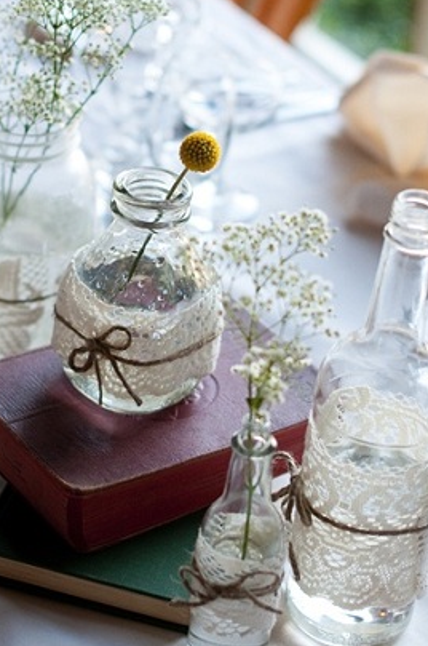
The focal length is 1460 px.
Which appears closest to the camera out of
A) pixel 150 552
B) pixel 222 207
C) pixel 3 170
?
pixel 150 552

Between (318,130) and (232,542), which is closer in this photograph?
(232,542)

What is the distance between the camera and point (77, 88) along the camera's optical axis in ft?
3.96

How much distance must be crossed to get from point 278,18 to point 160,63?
606mm

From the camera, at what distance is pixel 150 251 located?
103 centimetres

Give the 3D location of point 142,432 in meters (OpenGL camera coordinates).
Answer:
(-0.05, -0.08, -1.03)

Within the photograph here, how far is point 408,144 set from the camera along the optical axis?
60.8 inches

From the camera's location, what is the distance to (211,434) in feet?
3.42

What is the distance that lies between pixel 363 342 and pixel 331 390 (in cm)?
4

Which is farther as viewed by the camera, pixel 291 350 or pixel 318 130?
pixel 318 130

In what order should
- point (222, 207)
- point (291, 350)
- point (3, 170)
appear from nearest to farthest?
point (291, 350) < point (3, 170) < point (222, 207)

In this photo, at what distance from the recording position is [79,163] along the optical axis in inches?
47.3

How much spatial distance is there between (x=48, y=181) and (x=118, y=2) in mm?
202

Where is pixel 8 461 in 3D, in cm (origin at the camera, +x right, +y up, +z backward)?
(-14, -10, -103)

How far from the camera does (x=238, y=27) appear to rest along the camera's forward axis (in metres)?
1.82

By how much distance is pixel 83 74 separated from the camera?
166 cm

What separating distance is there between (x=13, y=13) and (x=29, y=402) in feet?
0.95

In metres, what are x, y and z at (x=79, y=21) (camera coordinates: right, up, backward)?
(-0.10, 0.21, -1.03)

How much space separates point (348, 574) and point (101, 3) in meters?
0.43

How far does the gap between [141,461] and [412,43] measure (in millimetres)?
2200

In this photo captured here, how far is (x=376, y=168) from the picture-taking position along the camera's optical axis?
1.58 metres

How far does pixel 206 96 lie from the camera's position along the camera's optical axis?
4.85 ft
